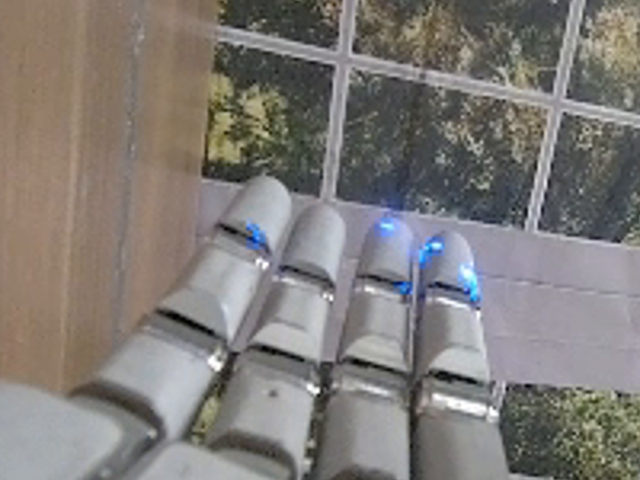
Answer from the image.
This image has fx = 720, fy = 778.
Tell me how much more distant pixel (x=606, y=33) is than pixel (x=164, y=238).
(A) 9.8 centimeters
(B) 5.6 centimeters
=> A
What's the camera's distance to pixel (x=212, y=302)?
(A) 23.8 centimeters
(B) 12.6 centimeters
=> B
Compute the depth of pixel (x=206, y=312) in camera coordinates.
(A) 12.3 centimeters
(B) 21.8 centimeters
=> A
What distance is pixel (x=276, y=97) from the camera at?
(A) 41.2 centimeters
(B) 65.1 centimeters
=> B
